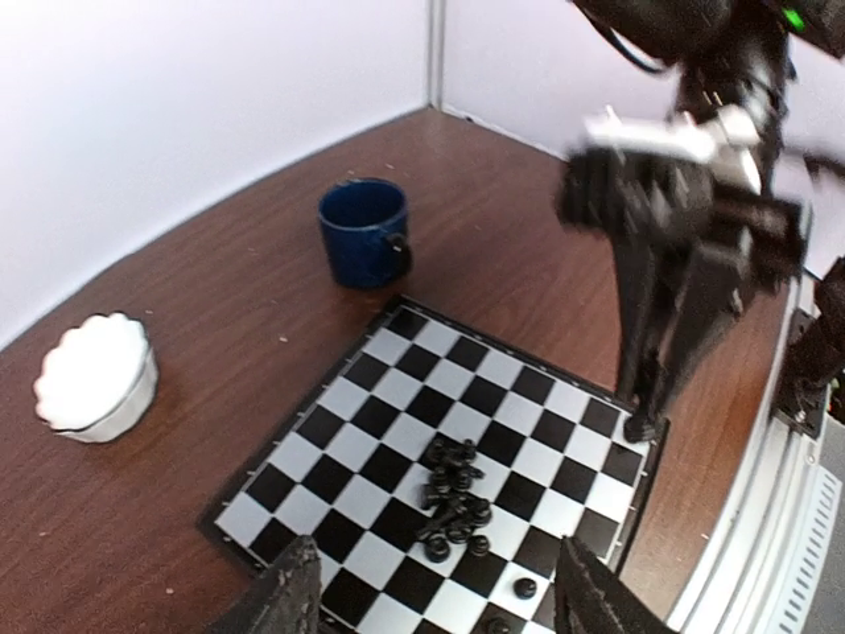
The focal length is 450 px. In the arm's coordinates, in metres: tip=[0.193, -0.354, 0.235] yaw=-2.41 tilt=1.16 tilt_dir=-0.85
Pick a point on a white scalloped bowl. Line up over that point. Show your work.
White scalloped bowl: pixel (95, 386)
Going straight down, the gripper lands at: (428, 624)
Offset right in the image ≈ -0.336 m
Offset up in the image ≈ 0.170 m
Image right, in the arm's axes = (cos(yaw), sin(yaw)) = (cos(-2.41), sin(-2.41)) = (-0.744, -0.668)
Image up, in the arm's axes = (-sin(yaw), cos(yaw)) = (0.668, -0.744)
Move = offset right × image right + offset up × image up = -0.336 × (-0.744, -0.668) + 0.170 × (0.668, -0.744) = (0.364, 0.098) m
Goal = tip + move = (0.193, -0.354) + (0.364, 0.098) = (0.557, -0.256) m
Distance to move = √(0.364² + 0.098²) = 0.377 m
Lined up to begin with (within 0.02 m)? 0.377 ≥ 0.02, so no
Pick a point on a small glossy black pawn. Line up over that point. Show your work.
Small glossy black pawn: pixel (439, 548)
Going straight down, the gripper lands at: (428, 624)
Offset right in the image ≈ 0.007 m
Offset up in the image ≈ 0.053 m
Image right, in the arm's axes = (cos(yaw), sin(yaw)) = (cos(-2.41), sin(-2.41)) = (-0.744, -0.668)
Image up, in the arm's axes = (-sin(yaw), cos(yaw)) = (0.668, -0.744)
Move = offset right × image right + offset up × image up = 0.007 × (-0.744, -0.668) + 0.053 × (0.668, -0.744) = (0.030, -0.044) m
Goal = tip + move = (0.193, -0.354) + (0.030, -0.044) = (0.223, -0.398) m
Distance to move = √(0.030² + (-0.044)²) = 0.053 m
Lined up to begin with (within 0.02 m)? 0.053 ≥ 0.02, so no
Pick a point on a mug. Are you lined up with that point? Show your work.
Mug: pixel (365, 210)
Going straight down, the gripper lands at: (428, 624)
Offset right in the image ≈ -0.075 m
Offset up in the image ≈ 0.382 m
Image right, in the arm's axes = (cos(yaw), sin(yaw)) = (cos(-2.41), sin(-2.41)) = (-0.744, -0.668)
Image up, in the arm's axes = (-sin(yaw), cos(yaw)) = (0.668, -0.744)
Move = offset right × image right + offset up × image up = -0.075 × (-0.744, -0.668) + 0.382 × (0.668, -0.744) = (0.311, -0.234) m
Goal = tip + move = (0.193, -0.354) + (0.311, -0.234) = (0.504, -0.588) m
Distance to move = √(0.311² + (-0.234)²) = 0.389 m
Lined up (within 0.02 m)? 0.389 ≥ 0.02, so no
